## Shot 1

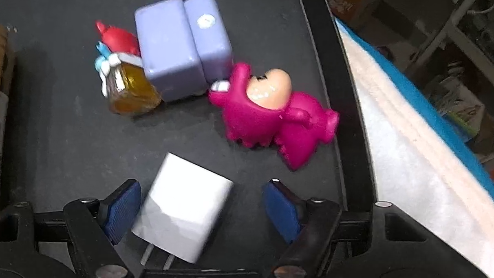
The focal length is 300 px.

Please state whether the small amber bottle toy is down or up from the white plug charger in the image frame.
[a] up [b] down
a
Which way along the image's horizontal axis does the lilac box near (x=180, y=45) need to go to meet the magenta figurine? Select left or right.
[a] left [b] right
b
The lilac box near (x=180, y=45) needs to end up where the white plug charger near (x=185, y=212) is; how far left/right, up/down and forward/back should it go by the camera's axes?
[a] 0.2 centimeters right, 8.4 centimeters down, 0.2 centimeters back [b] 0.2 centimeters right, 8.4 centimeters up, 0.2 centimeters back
a
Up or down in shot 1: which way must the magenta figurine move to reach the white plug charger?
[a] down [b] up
a
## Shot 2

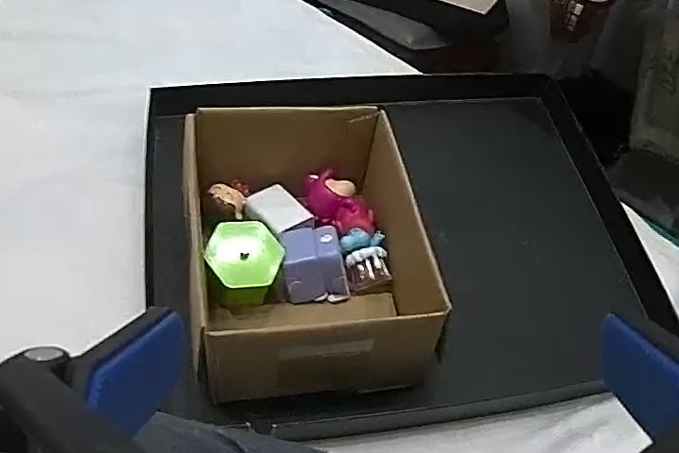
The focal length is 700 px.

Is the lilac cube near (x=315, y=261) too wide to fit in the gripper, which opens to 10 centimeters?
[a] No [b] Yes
a
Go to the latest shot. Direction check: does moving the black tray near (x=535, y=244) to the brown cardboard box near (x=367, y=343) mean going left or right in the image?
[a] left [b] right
a
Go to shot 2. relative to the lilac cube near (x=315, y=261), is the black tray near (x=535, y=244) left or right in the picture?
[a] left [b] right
b
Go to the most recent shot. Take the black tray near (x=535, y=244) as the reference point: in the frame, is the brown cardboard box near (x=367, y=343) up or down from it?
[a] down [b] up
a
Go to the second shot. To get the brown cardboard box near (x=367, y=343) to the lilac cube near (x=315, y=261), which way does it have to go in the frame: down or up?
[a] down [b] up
b
